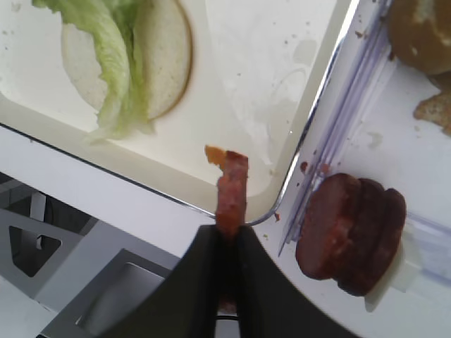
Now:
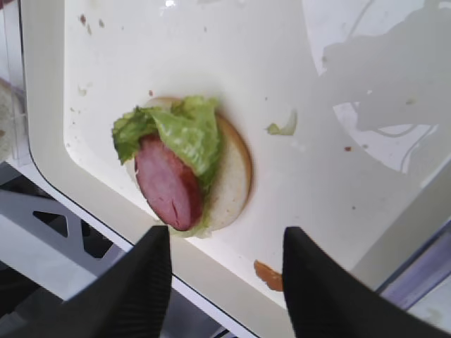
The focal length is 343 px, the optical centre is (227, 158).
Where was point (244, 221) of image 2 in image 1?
[190, 101]
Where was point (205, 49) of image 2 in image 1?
out of view
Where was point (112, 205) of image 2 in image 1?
[48, 129]
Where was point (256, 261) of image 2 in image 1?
[206, 146]
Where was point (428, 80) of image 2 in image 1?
out of view
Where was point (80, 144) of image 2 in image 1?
[13, 72]
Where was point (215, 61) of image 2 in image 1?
out of view
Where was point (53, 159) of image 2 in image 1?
out of view
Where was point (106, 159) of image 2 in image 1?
[42, 81]
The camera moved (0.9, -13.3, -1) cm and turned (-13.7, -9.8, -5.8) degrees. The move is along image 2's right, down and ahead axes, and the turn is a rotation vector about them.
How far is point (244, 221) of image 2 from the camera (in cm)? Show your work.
Same point in image 1: (190, 101)
Lens distortion: small
Without the rotation = (190, 101) rotated by (13.7, 9.8, 5.8) degrees = (259, 11)
Parallax in y = 11 − 221 = -210 px
Pixels from centre = 11 − 158 = -147 px
Depth = (focal length × move down − pixels from centre × move ahead) / parallax = (343 × (-13.3) − (-147) × (-1)) / (-210) = (-4561.9 − 147) / (-210) = -4708.9 / (-210) = 22.4 cm
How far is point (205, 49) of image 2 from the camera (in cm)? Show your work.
Same point in image 1: out of view, so can't triangulate
Estimated depth ≈ 18.3 cm
